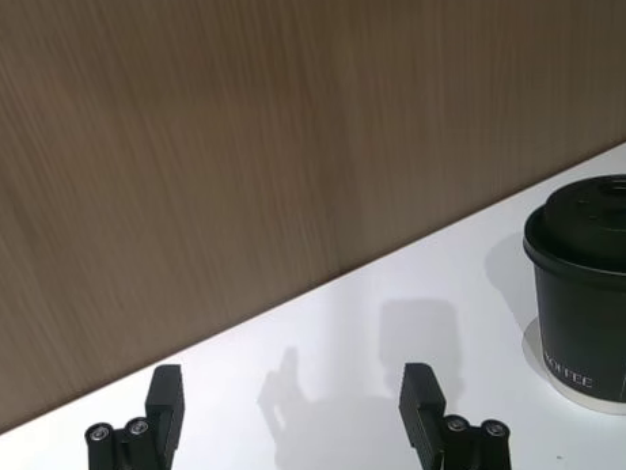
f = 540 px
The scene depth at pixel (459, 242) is 48 cm.
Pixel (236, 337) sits 41 cm from the camera.
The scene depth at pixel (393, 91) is 43 cm.
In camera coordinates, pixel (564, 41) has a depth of 51 cm.
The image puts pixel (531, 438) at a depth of 28 cm.
